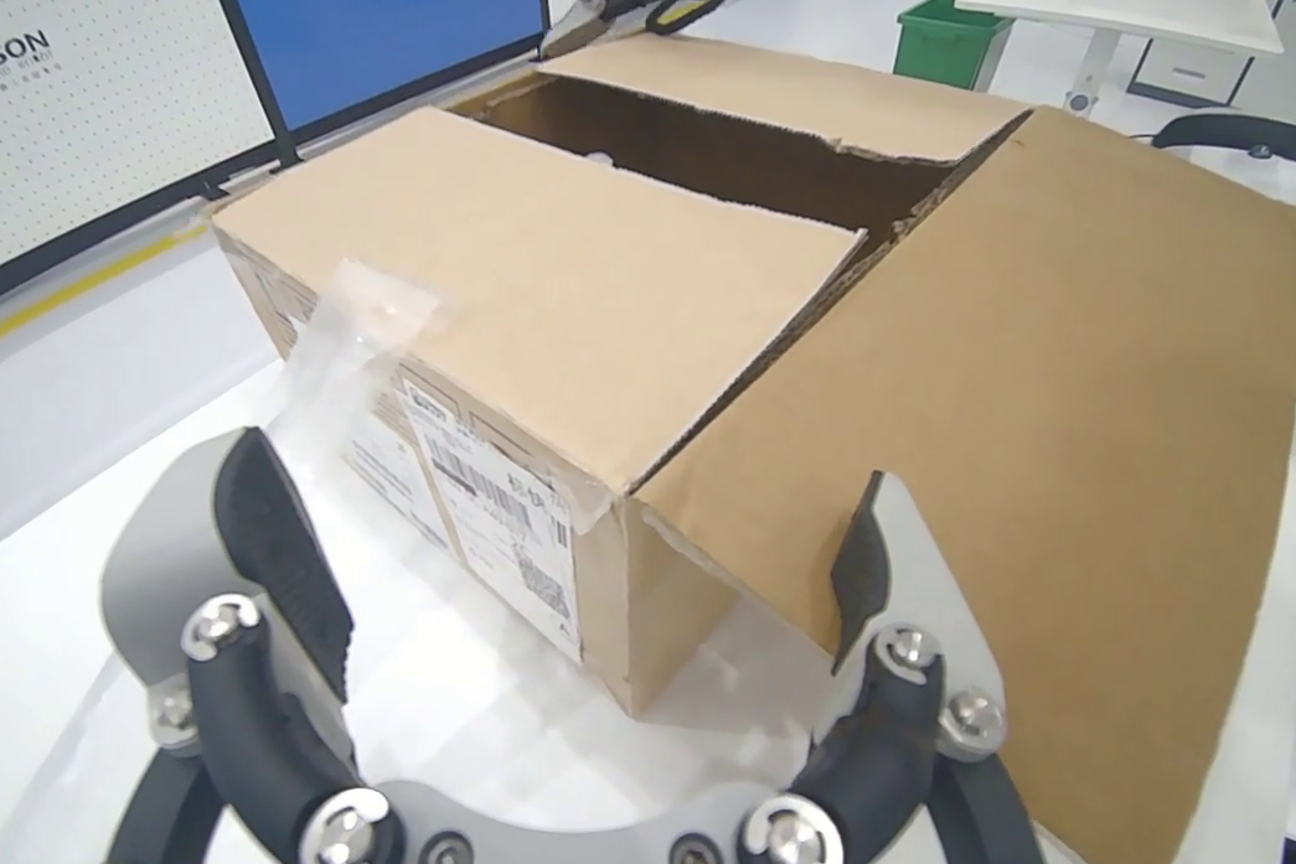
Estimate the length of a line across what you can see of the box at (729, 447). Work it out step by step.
True size: about 30.8 cm
Opposite edges: (632, 710), (868, 72)
Size in pixels = sqrt((868 - 632)^2 + (710 - 72)^2) = 680 px
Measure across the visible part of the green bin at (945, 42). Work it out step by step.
True size: about 26.5 cm
Opposite edges: (900, 28), (1001, 50)
Size in pixels = sqrt((1001 - 900)^2 + (50 - 28)^2) = 103 px
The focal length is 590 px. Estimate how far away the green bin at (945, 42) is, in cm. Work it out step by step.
Distance from the camera = focal length * true size / size in pixels = 590 * 26.5 / 103 = 151.8 cm
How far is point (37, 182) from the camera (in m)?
1.72
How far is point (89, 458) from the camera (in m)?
1.31
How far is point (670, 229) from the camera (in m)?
0.20
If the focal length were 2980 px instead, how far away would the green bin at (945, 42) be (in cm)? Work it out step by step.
Distance from the camera = focal length * true size / size in pixels = 2980 * 26.5 / 103 = 766.7 cm
